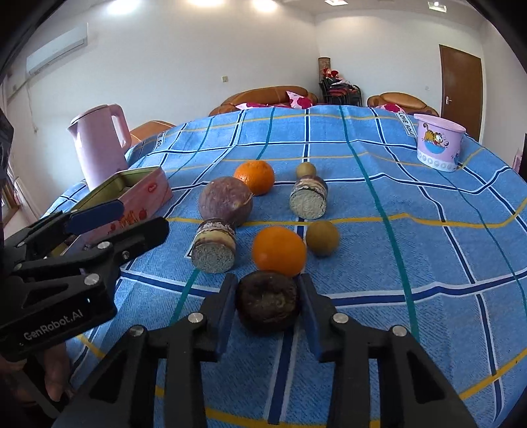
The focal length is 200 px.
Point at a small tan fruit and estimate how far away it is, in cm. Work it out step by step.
Location: (322, 238)
Opposite edges: (322, 220), (322, 256)
Apparent size = 256 - 220 = 36 px
Actual size ~ 2.6 cm
Depth = focal length * actual size / apparent size = 200 * 2.6 / 36 = 14.4 cm
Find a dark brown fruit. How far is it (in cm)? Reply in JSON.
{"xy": [267, 301], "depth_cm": 10.1}
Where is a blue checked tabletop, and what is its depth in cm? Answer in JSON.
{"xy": [412, 230], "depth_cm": 14.1}
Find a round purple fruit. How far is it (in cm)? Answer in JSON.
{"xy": [226, 201], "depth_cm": 16.1}
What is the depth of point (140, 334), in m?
0.060
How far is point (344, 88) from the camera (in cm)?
281.8
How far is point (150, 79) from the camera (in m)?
1.552
